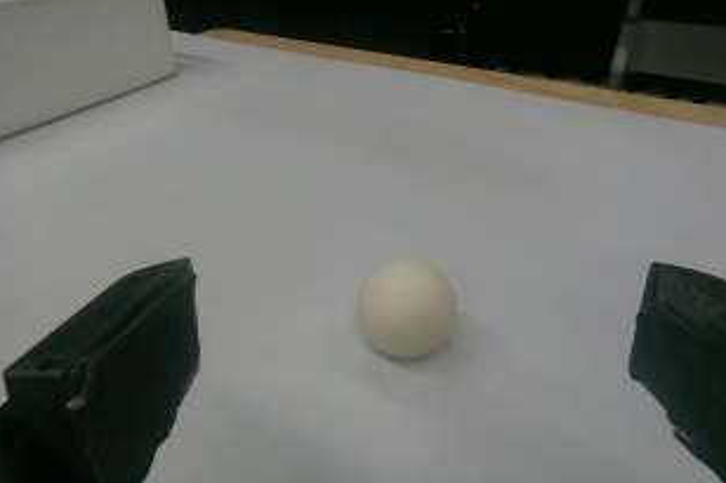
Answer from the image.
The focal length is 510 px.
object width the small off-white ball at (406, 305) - 3.8 centimeters
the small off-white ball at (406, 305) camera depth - 19.4 centimeters
